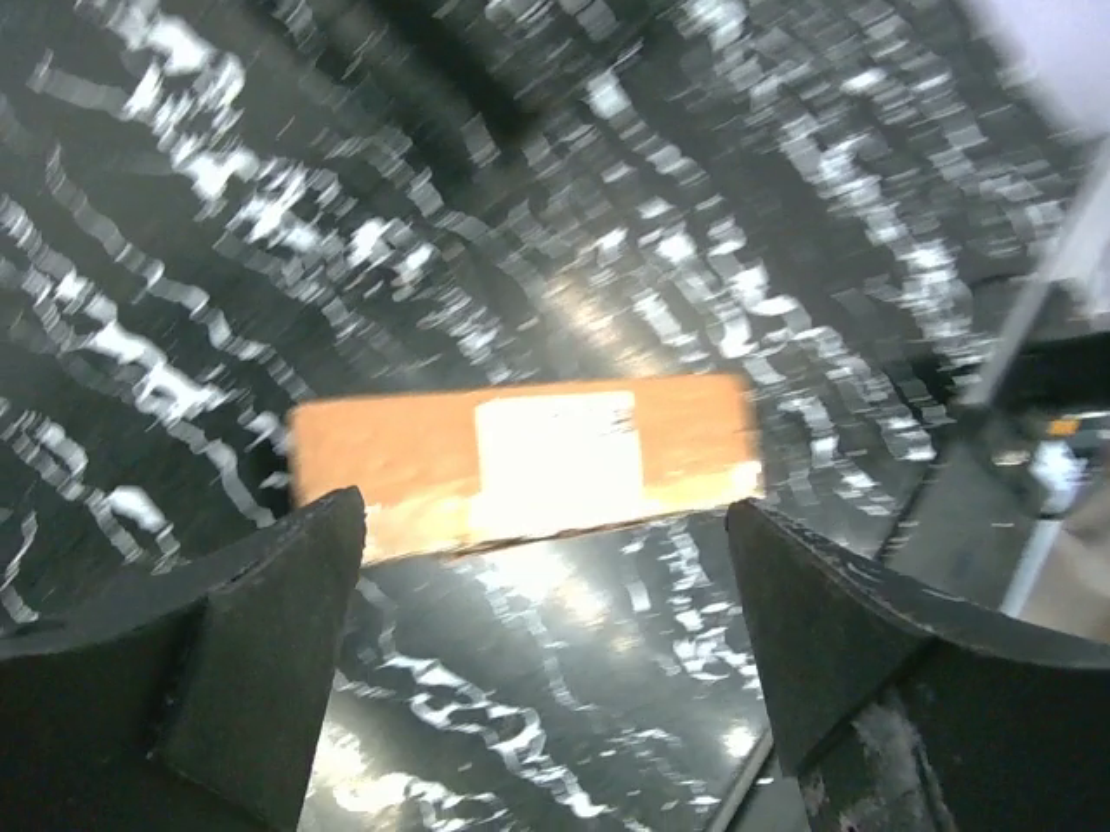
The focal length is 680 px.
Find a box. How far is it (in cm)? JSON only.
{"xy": [463, 472], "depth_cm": 30.7}
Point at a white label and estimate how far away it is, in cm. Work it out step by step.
Position in the image: (561, 460)
Edges: (554, 395), (561, 528)
Size in pixels = √((561 − 554)² + (528 − 395)²) = 133 px
Physical size ≈ 6.4 cm
Depth = focal length × physical size / size in pixels = 680 × 6.4 / 133 = 32.7 cm
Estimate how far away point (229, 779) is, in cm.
8.8
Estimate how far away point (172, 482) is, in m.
0.328
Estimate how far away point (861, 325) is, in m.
0.506
